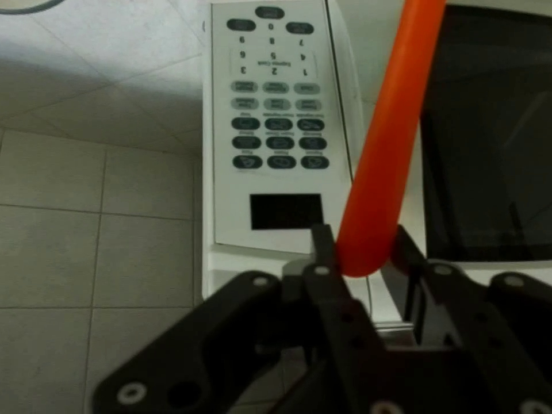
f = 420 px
- Distance of point 355,42 relative to the handle at 387,143? Give it in centimetres. Number only.
= 11
- For the log: distance between point 227,196 and point 224,306? Give it in centimetres. Number only.
= 12
- If I drew a straight line from point 315,268 to point 449,26, how long would it be? Give it in centimetres. Number only.
= 25
- Quick one: point 315,268 or the handle at 387,143, which is farther out from the camera?
= handle at 387,143
- Tell me the distance from the viewpoint to point 136,84. Give it in centimetres. Number only.
= 43
- If you measured straight from point 247,290 to point 136,84 with a ruler, what would you get? Give it in centimetres. Number only.
= 37
- 11cm — is point 227,196 closer than that to the camera?
= No
- Give me the range from the camera to point 449,26. Give it in centimetres. Number only.
= 30
